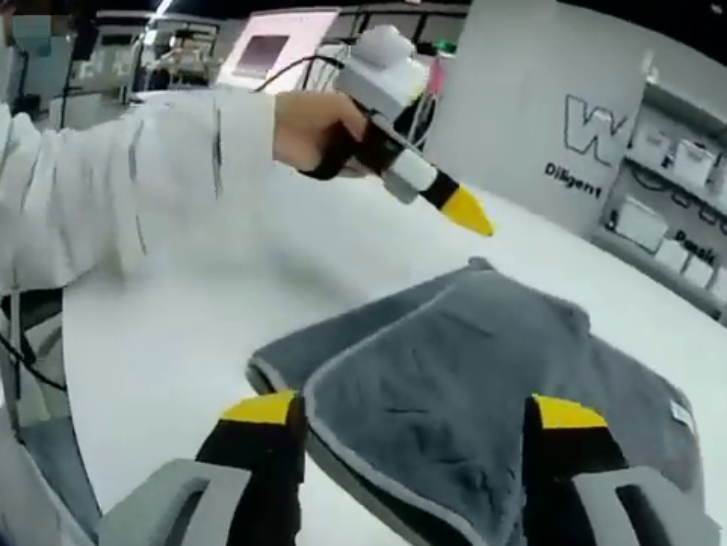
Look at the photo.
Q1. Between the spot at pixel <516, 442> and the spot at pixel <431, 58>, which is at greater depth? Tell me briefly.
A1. The spot at pixel <431, 58>.

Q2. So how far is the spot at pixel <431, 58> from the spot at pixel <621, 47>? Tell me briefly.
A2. About 2237 millimetres.

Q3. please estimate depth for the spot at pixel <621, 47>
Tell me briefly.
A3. 1484 millimetres, roughly.

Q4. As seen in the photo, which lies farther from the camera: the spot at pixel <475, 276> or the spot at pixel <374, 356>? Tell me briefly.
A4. I'd go with the spot at pixel <475, 276>.

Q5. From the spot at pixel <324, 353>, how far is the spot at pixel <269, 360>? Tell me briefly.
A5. Around 39 millimetres, point to point.

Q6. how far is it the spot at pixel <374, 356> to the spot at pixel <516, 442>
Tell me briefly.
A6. Somewhere around 112 millimetres.

